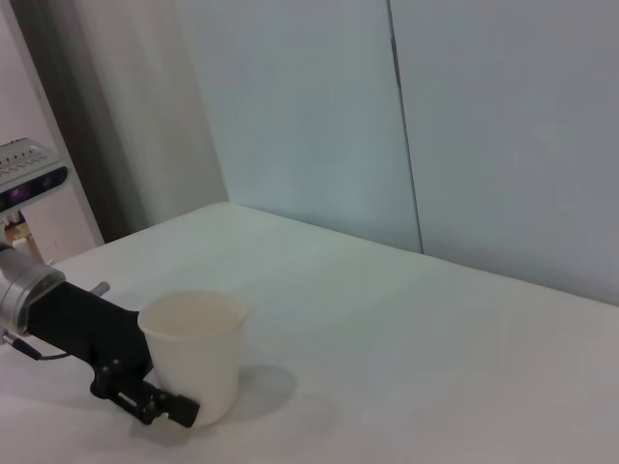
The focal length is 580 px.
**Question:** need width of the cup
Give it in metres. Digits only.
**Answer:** 0.063

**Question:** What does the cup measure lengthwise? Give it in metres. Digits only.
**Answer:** 0.098

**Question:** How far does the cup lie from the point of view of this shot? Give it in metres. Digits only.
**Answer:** 0.403

